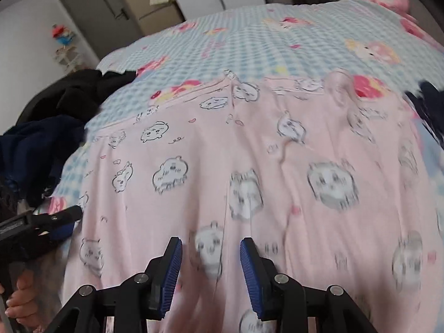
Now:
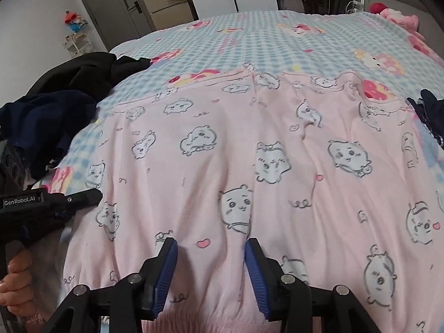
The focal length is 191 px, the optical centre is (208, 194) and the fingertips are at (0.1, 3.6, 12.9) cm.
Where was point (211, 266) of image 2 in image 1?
[184, 307]
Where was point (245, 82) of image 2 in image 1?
[224, 94]
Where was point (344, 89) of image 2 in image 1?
[331, 93]
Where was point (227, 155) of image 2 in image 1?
[198, 189]
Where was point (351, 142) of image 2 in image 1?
[336, 162]
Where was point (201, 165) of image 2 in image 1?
[172, 203]
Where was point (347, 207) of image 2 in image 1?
[324, 248]
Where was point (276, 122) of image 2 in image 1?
[252, 143]
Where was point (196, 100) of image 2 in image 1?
[172, 122]
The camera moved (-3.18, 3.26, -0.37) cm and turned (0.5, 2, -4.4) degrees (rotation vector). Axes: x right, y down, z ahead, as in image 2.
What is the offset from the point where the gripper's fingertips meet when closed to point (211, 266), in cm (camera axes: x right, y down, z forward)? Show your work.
In image 1: (184, 307)
Lens distortion: too large to triangulate
Estimated depth ≈ 12.5 cm
Right of the camera ≈ 0.2 cm
Down from the camera ≈ 4.9 cm
From the fingertips = (right, down, depth) - fingertips = (0.2, 4.9, 12.5) - (0.1, 3.6, 12.9) = (0.1, 1.3, -0.4) cm
If I closed now, would that point be between the fingertips? maybe
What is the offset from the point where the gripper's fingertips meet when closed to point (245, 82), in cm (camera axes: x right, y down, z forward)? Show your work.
In image 1: (224, 94)
Lens distortion: too large to triangulate
Estimated depth ≈ 25.3 cm
Right of the camera ≈ 5.8 cm
Down from the camera ≈ -17.3 cm
From the fingertips = (right, down, depth) - fingertips = (5.8, -17.3, 25.3) - (0.1, 3.6, 12.9) = (5.7, -20.9, 12.4) cm
If I closed now, would that point be between the fingertips? no
